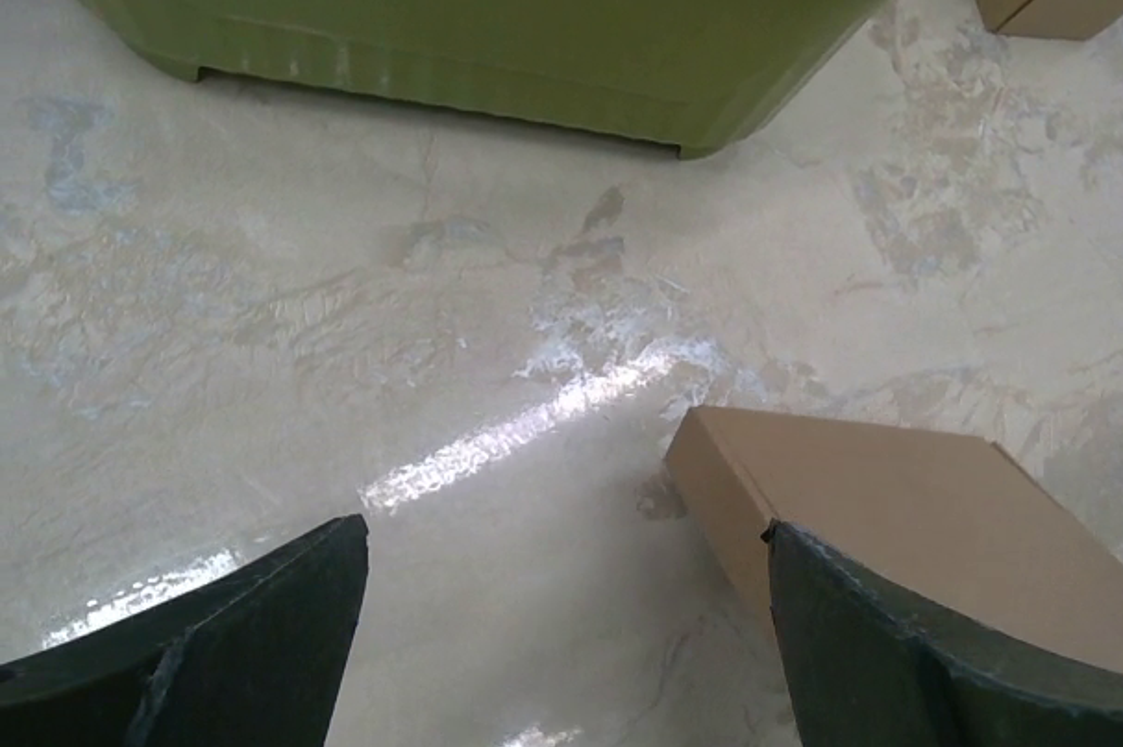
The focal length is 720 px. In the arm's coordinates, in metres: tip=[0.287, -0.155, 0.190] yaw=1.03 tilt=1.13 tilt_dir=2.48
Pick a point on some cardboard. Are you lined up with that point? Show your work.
Cardboard: pixel (935, 509)
Where the gripper would land, going straight down: (475, 576)
Offset right in the picture ~ 0.174 m
Offset up in the picture ~ 0.025 m
Picture right, in the arm's axes = (cos(yaw), sin(yaw)) = (cos(1.03), sin(1.03)) = (0.515, 0.857)
Picture up, in the arm's axes = (-sin(yaw), cos(yaw)) = (-0.857, 0.515)
Move = offset right * picture right + offset up * picture up = 0.174 * (0.515, 0.857) + 0.025 * (-0.857, 0.515) = (0.068, 0.162) m
Target = tip + move = (0.287, -0.155) + (0.068, 0.162) = (0.355, 0.007) m
Length of the move = sqrt(0.068**2 + 0.162**2) = 0.176 m
Lined up (within 0.02 m)? 0.176 >= 0.02, so no
